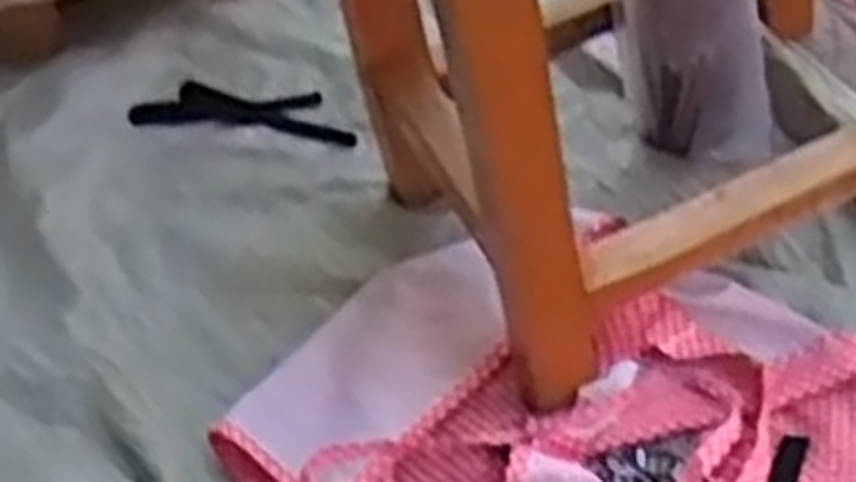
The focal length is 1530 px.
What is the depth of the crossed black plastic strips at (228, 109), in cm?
104.0
